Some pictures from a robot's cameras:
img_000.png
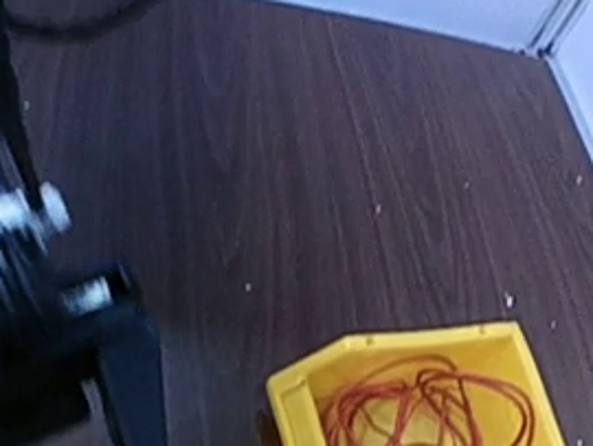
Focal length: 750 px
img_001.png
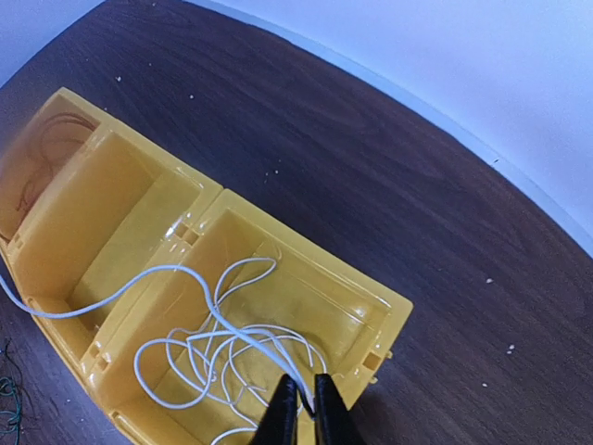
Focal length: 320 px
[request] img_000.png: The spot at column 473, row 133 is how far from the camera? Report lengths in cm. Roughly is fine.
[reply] 76
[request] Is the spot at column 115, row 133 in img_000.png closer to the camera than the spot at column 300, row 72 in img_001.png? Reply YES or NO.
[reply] NO
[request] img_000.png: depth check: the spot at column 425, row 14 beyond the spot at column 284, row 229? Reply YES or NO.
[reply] YES
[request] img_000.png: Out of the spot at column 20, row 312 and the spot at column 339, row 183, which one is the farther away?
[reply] spot at column 339, row 183
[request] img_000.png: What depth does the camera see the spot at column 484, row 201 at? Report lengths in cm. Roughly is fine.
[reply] 70
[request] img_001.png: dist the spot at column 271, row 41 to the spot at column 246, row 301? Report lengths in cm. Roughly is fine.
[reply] 31
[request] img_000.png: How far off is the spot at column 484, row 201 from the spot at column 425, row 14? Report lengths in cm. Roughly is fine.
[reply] 31
